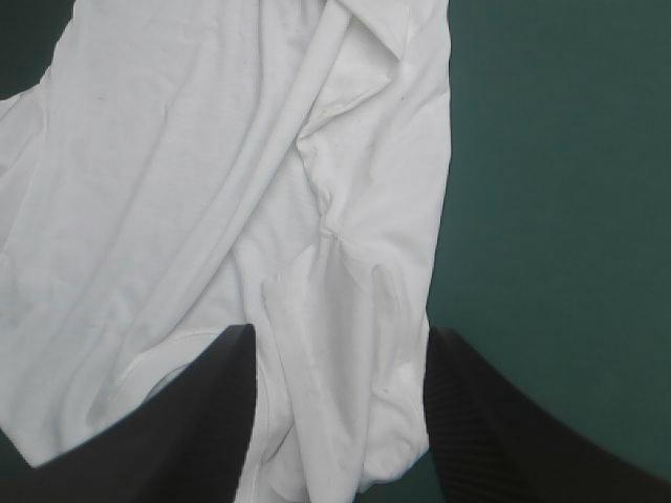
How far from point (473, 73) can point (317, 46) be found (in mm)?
118

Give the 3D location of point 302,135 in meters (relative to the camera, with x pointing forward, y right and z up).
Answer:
(0.385, -0.024, 0.068)

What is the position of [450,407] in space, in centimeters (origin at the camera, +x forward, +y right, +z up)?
(9.9, 2.2, -3.4)

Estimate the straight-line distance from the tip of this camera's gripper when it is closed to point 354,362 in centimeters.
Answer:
22.5

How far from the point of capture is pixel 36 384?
37.4 cm

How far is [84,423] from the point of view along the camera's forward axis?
1.208 ft

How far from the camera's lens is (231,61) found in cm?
41.4

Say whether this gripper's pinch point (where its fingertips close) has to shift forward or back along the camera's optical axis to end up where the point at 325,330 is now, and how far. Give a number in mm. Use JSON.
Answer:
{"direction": "forward", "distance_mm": 228}

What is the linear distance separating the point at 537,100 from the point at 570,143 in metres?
0.039

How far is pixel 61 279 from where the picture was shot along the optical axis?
38.4 cm

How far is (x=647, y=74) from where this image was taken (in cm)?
35.8

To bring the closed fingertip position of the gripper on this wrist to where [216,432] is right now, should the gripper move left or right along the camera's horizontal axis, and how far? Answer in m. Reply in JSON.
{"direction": "left", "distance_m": 0.021}

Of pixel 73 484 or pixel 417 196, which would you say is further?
pixel 417 196

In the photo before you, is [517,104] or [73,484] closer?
[73,484]

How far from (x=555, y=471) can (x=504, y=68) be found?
35.6 centimetres

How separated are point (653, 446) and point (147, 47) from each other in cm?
45.9

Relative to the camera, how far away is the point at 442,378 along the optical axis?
10.3cm

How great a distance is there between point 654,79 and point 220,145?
0.310 m

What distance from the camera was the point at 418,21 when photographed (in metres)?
0.393

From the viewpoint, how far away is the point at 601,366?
32.6 cm

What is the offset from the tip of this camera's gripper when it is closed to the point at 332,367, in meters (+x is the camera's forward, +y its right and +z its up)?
(0.221, -0.002, -0.061)

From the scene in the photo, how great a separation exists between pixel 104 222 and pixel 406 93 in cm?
24.6

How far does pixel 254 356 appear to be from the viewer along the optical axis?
119 mm

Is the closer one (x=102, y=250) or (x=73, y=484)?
(x=73, y=484)

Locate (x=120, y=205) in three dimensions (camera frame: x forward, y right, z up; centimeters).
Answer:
(39.7, -16.3, 1.6)
